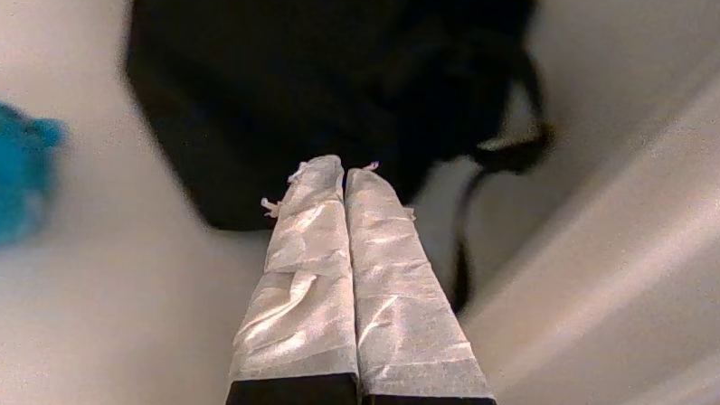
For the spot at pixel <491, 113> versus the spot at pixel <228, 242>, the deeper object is the spot at pixel <228, 242>.
